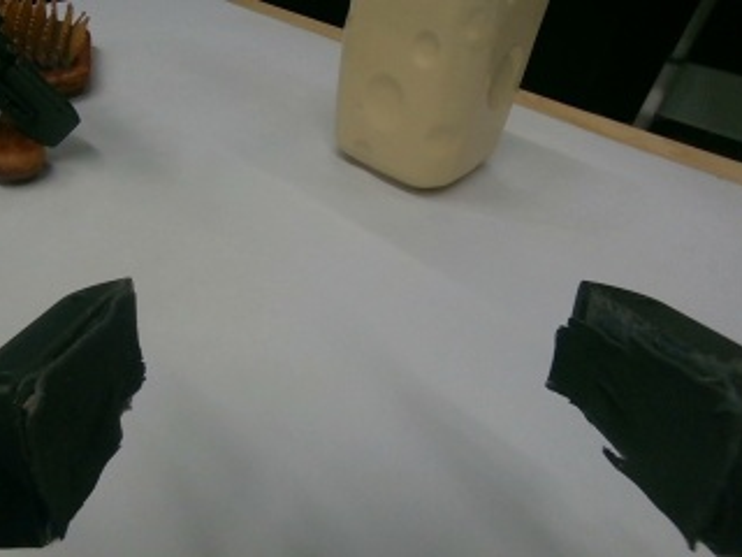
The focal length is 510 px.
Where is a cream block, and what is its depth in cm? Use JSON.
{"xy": [434, 63], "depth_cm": 23.9}
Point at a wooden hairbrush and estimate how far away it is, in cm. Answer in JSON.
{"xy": [47, 33], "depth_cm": 35.5}
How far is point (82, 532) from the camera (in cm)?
14.0
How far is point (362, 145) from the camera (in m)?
0.292
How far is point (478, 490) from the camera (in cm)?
15.7
